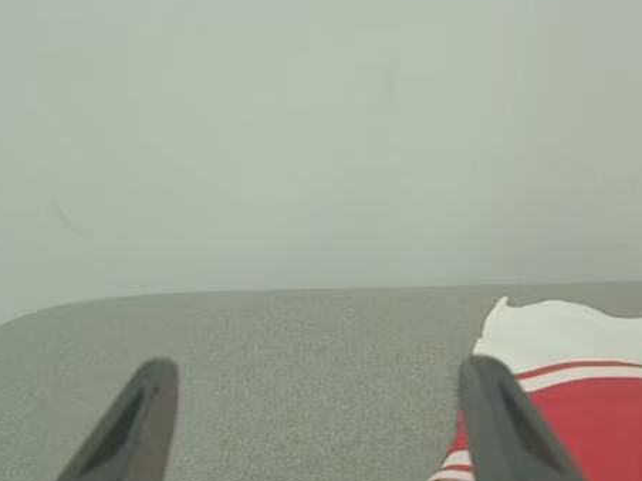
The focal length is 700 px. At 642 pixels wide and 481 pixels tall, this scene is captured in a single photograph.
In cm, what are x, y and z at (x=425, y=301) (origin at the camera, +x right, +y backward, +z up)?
(7.5, -49.5, -4.4)

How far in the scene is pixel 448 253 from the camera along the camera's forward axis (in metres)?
0.718

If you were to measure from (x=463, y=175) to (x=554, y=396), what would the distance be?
368 mm

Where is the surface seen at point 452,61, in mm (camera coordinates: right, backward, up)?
(119, -660, 158)

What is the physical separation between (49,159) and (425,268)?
0.390 metres

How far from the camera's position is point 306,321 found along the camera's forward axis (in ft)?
1.544

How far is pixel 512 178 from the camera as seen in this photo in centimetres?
69.2

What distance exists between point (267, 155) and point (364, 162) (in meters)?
0.093

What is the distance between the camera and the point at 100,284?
2.412 ft

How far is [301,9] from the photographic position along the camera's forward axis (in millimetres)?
650

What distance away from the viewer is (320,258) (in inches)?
28.40

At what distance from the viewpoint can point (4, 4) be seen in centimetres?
65.3

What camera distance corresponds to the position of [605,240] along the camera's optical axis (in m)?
0.709

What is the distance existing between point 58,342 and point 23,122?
11.54 inches

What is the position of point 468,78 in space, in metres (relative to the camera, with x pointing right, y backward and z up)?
(0.134, -0.665, 0.145)

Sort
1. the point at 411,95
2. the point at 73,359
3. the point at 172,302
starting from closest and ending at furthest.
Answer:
the point at 73,359
the point at 172,302
the point at 411,95

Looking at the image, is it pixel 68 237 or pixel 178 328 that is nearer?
pixel 178 328

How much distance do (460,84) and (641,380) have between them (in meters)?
0.369

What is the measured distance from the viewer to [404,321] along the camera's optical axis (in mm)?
462

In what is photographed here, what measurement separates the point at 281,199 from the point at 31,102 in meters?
0.253

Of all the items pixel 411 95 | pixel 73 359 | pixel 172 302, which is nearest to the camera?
pixel 73 359
